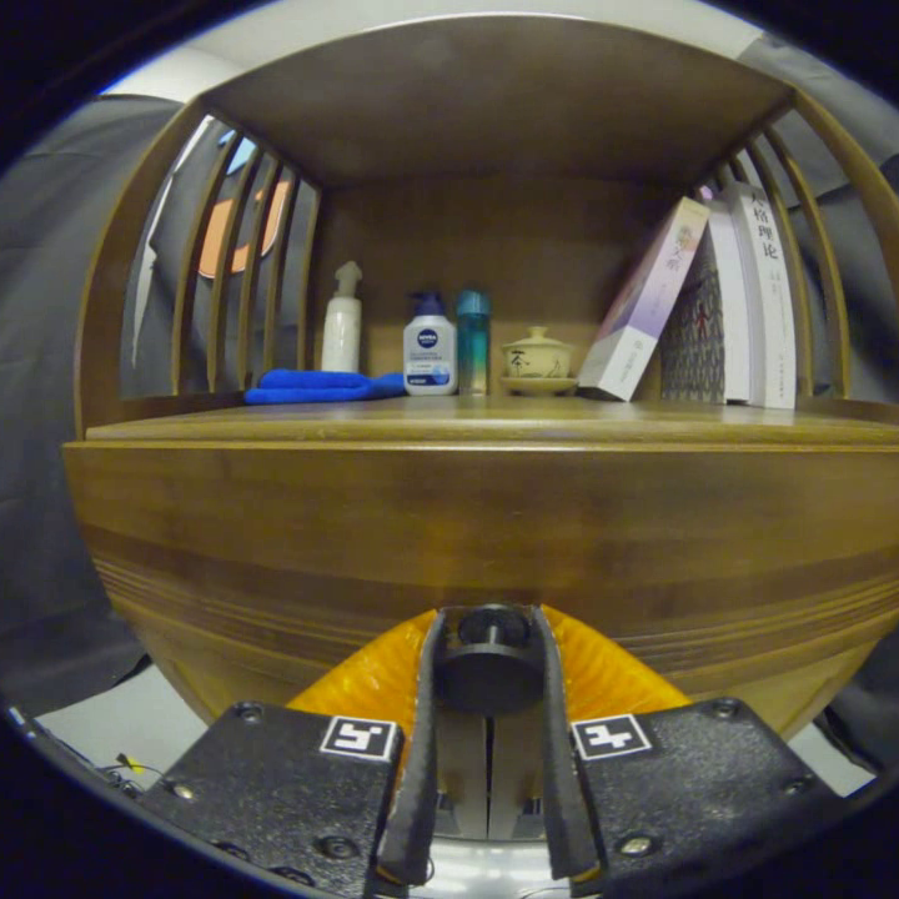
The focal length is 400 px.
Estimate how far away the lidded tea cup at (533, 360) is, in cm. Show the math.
Actual size: about 7.3 cm
Endpoints: (503, 360), (572, 360)
Apparent size = 572 - 503 = 69 px
Distance = focal length * actual size / apparent size = 400 * 7.3 / 69 = 42.3 cm
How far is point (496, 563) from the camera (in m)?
0.139
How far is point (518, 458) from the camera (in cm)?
13.1
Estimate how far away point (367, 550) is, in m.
0.141
